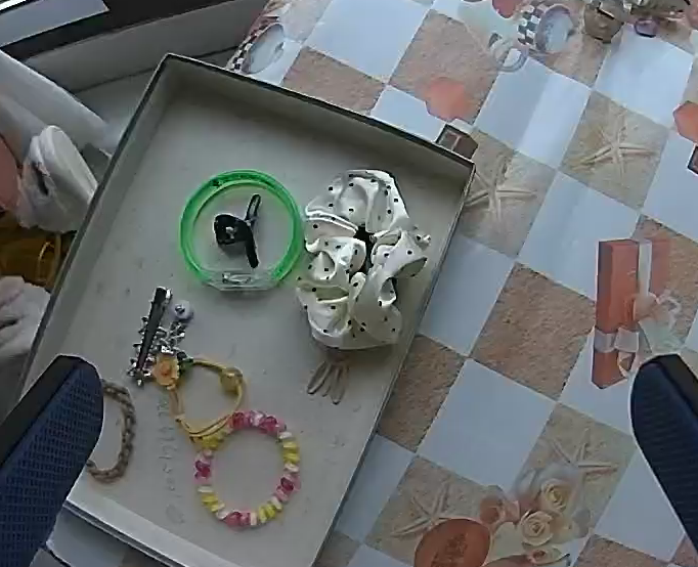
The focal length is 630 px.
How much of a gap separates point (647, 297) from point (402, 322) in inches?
6.29

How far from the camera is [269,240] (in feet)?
1.276

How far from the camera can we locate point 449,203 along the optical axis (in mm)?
386

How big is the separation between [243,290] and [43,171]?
0.520 m

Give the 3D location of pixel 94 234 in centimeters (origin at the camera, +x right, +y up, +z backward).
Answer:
(-16.4, 2.7, -38.3)

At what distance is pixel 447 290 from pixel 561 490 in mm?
148

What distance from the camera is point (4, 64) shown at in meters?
0.710

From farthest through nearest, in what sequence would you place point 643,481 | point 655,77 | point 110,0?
point 110,0
point 655,77
point 643,481

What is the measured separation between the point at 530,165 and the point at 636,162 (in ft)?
0.245

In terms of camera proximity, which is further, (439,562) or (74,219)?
(74,219)

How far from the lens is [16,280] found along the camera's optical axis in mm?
789

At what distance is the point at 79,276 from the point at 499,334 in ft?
0.883

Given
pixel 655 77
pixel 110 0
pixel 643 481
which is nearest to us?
pixel 643 481

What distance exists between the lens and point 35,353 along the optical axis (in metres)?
0.367

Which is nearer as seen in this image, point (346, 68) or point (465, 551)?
point (465, 551)

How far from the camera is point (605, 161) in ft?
1.268

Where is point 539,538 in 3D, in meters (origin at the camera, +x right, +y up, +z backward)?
(0.117, -0.164, -0.362)

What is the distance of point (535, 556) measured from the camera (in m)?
0.361

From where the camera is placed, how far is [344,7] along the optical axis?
1.339 ft

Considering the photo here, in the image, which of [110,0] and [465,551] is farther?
[110,0]

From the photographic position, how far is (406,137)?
14.23 inches

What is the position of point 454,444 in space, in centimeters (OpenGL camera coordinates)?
(6.3, -10.0, -37.4)

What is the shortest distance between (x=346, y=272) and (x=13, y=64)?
2.155 feet
